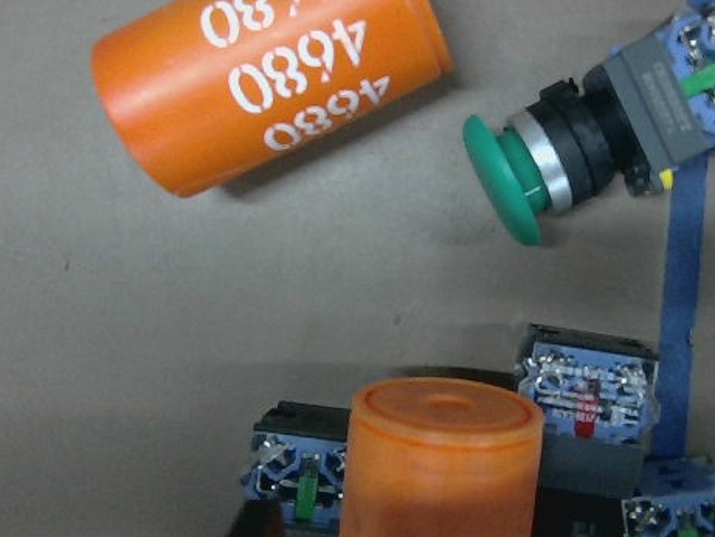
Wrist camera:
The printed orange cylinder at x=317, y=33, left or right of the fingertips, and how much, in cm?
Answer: 4.0 cm left.
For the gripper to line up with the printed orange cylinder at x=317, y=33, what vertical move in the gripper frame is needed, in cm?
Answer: 10.7 cm up.
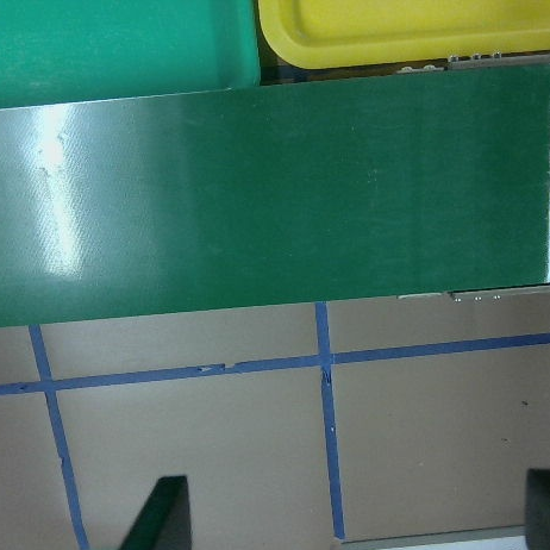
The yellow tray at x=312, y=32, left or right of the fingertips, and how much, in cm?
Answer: 1.3 cm left.
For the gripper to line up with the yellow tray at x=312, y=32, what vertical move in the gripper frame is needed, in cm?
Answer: 21.8 cm up.
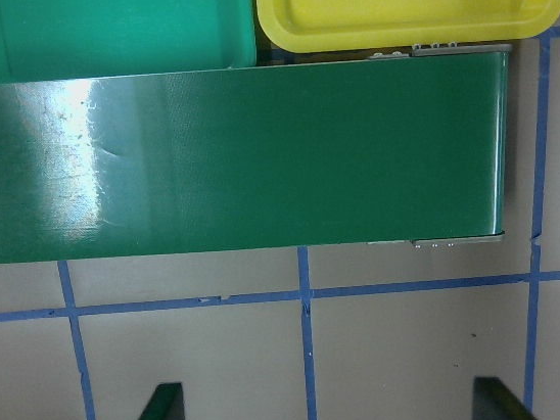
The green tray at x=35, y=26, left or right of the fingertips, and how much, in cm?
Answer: 24.5 cm left.
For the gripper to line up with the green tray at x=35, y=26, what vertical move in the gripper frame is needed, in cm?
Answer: 20.3 cm up.
